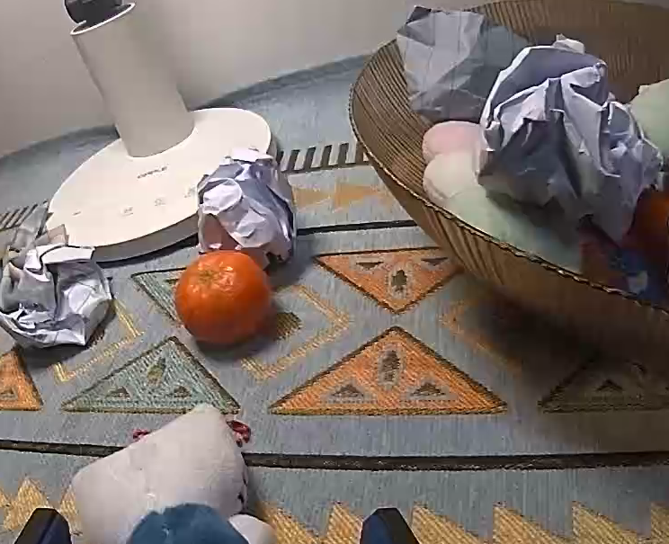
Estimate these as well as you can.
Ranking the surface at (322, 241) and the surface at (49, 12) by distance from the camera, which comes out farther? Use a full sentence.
Between the surface at (322, 241) and the surface at (49, 12), the object deeper in the scene is the surface at (49, 12).

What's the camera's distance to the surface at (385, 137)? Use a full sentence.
In this image, the depth of the surface at (385, 137) is roughly 0.233 m.

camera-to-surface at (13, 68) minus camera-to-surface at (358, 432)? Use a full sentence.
Along the optical axis, the surface at (13, 68) is offset behind the surface at (358, 432) by 0.208 m.

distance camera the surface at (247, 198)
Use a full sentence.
The depth of the surface at (247, 198) is 0.243 m.

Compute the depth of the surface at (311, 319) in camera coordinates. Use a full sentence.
The camera sees the surface at (311, 319) at a depth of 0.236 m.

